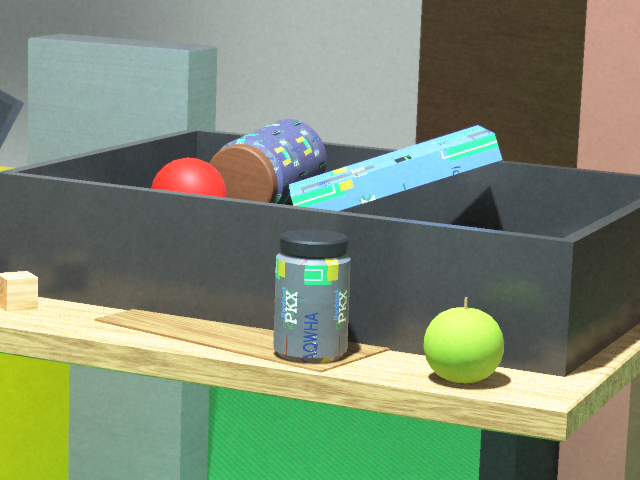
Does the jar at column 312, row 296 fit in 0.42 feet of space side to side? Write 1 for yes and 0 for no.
1
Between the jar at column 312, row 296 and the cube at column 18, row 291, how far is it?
Around 1 foot
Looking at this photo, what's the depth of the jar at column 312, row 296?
Around 5 feet
